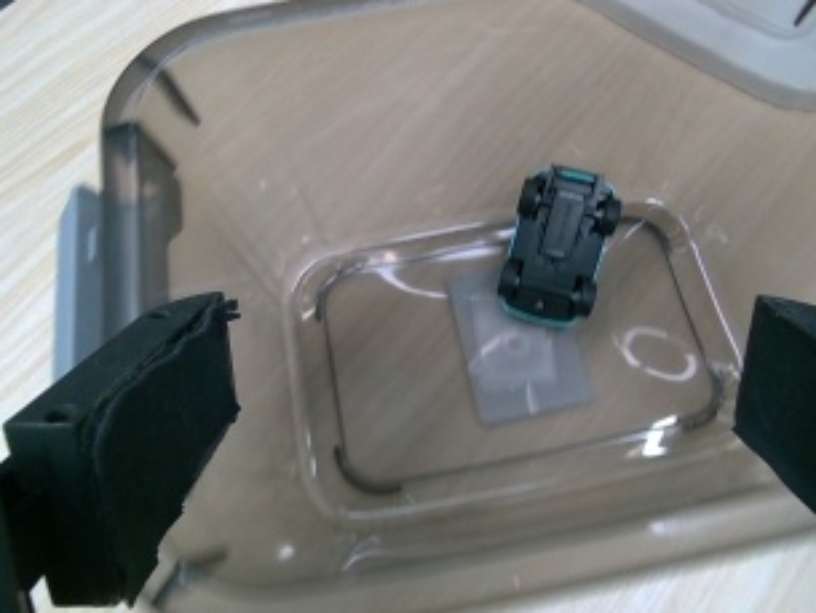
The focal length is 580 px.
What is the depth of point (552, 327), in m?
0.264
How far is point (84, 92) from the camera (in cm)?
32.1
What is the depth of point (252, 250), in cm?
28.3
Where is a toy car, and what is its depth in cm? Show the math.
Location: (568, 210)
Opposite edges: (542, 321), (580, 170)
Size in the image = √((580 - 542)² + (321 - 170)²) = 156 px
Real size ≈ 6.7 cm
Distance = focal length × real size / size in the image = 580 × 6.7 / 156 = 24.9 cm
